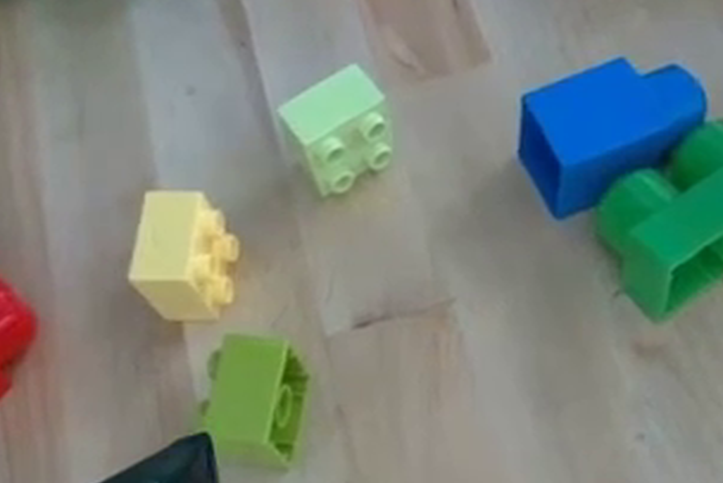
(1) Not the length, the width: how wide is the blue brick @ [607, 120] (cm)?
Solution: 3.7 cm.
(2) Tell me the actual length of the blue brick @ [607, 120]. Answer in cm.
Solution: 6.1 cm.
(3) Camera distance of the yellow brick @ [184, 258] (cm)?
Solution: 23.8 cm.
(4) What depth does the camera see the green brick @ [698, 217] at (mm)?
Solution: 229 mm.
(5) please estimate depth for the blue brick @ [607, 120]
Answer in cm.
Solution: 24.6 cm.
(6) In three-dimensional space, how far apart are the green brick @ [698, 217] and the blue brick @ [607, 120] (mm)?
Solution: 44 mm.
